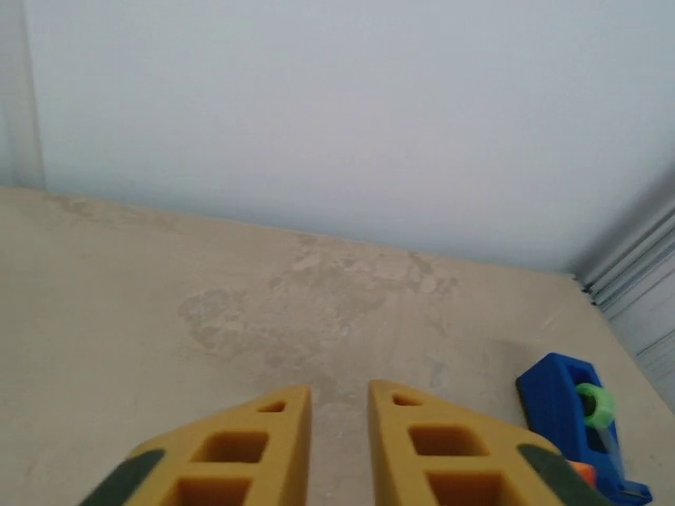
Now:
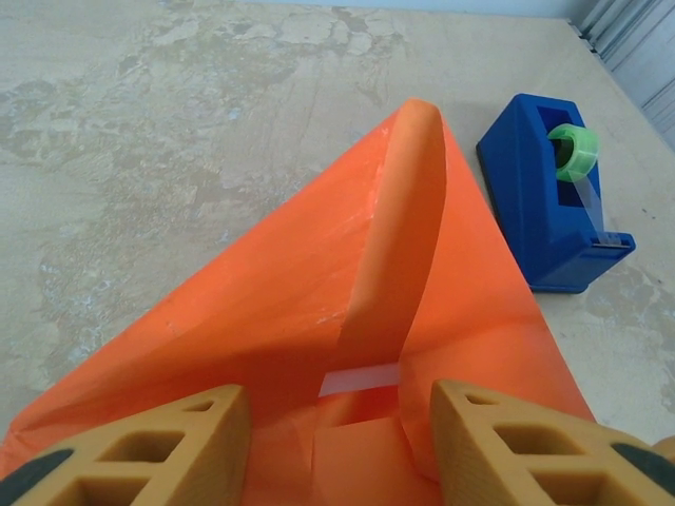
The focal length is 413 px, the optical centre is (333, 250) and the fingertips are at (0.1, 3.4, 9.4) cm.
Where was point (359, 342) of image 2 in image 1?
out of view
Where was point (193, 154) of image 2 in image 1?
[318, 361]
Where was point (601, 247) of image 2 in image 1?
[626, 493]
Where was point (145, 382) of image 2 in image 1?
out of view
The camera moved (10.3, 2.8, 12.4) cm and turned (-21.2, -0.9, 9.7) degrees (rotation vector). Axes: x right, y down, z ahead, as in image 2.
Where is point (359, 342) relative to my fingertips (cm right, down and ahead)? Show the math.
In image 1: out of view, so can't triangulate
Estimated depth ≈ 9.2 cm
Right of the camera = (x - centre x) * depth / focal length = (359 - 333) * 9.2 / 413 = 0.6 cm
Down from the camera = (y - centre y) * depth / focal length = (342 - 250) * 9.2 / 413 = 2.0 cm
Offset = (right, down, depth) - fingertips = (0.6, 2.0, 9.2) - (0.1, 3.4, 9.4) = (0.5, -1.4, -0.2) cm
Would closing now pinch that exact spot? maybe
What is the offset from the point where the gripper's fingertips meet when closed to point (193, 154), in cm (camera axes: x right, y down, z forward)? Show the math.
In image 1: (318, 361)
Lens distortion: small
Without the rotation = (318, 361) rotated by (21.2, 0.9, -9.7) degrees = (330, 207)
Shift in x = 330 - 193 = 137 px
Pixels from centre = 330 - 333 = -3 px
Depth = (focal length * move right - pixels from centre * move ahead) / shift = (413 * 10.3 - (-3) * 12.4) / 137 = (4253.9 - (-37.2)) / 137 = 4291.1 / 137 = 31.3 cm
Right of the camera = (x - centre x) * depth / focal length = (193 - 333) * 31.3 / 413 = -10.6 cm
Down from the camera = (y - centre y) * depth / focal length = (154 - 250) * 31.3 / 413 = -7.3 cm
Offset = (right, down, depth) - fingertips = (-10.6, -7.3, 31.3) - (0.1, 3.4, 9.4) = (-10.7, -10.7, 21.9) cm
Would closing now pinch that exact spot? no
